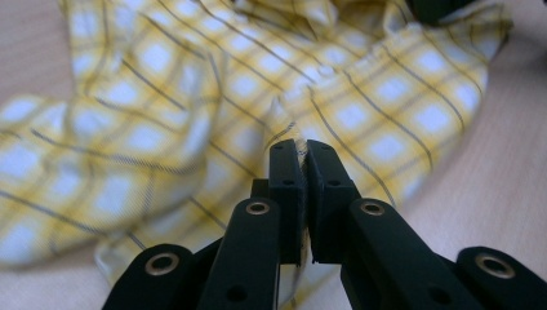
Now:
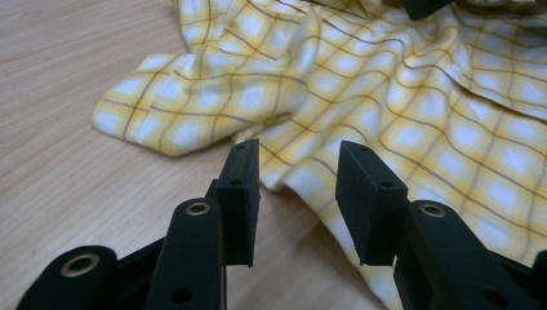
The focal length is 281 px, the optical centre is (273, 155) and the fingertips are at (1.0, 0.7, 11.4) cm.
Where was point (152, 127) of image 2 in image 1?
out of view
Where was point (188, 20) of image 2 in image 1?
[80, 42]
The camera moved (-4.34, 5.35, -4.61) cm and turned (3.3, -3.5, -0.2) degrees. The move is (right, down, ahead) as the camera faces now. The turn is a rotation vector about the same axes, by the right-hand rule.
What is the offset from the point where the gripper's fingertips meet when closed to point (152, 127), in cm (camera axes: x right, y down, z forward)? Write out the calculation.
Match in image 1: out of view, so can't triangulate
Depth by eye: about 17.0 cm
Right of the camera = (x - centre x) * depth / focal length = (152 - 273) * 17.0 / 281 = -7.3 cm
Down from the camera = (y - centre y) * depth / focal length = (127 - 155) * 17.0 / 281 = -1.7 cm
From the fingertips = (right, down, depth) - fingertips = (-7.3, -1.7, 17.0) - (1.0, 0.7, 11.4) = (-8.3, -2.4, 5.6) cm
Is that point where the fingertips would close? no
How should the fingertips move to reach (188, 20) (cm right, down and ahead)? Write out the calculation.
Match in image 1: (80, 42)
Lens distortion: small
With the camera's turn undone = (80, 42) rotated by (-3.3, 3.5, 0.2) degrees = (108, 64)
Disparity in x = 108 - 188 = -80 px
Pixels from centre = 108 - 273 = -165 px
Depth = (focal length * move right - pixels from centre * move ahead) / disparity = (281 * (-4.34) - (-165) * (-4.61)) / (-80) = (-1219.54 - 760.65) / (-80) = -1980.19 / (-80) = 24.8 cm
Right of the camera = (x - centre x) * depth / focal length = (188 - 273) * 24.8 / 281 = -7.5 cm
Down from the camera = (y - centre y) * depth / focal length = (20 - 155) * 24.8 / 281 = -11.9 cm
From the fingertips = (right, down, depth) - fingertips = (-7.5, -11.9, 24.8) - (1.0, 0.7, 11.4) = (-8.5, -12.6, 13.4) cm
Is that point where the fingertips would close? no
